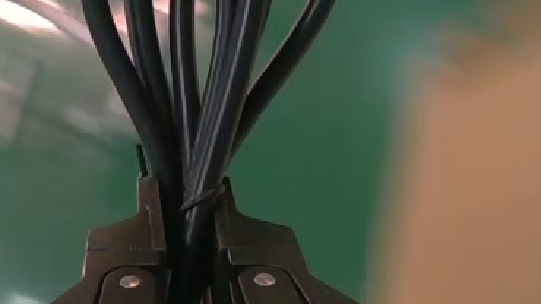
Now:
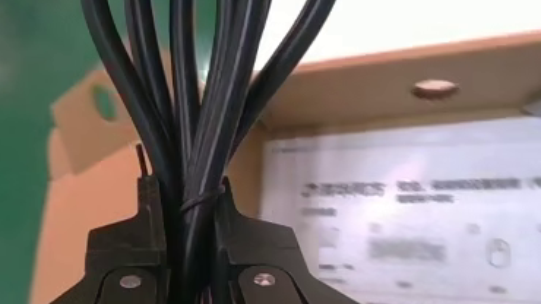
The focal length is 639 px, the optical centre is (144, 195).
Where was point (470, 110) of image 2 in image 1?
out of view
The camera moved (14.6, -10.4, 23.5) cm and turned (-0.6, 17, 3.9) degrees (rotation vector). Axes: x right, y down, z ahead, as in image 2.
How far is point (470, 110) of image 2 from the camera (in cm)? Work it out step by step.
In image 1: out of view, so can't triangulate
Depth ≈ 28.1 cm
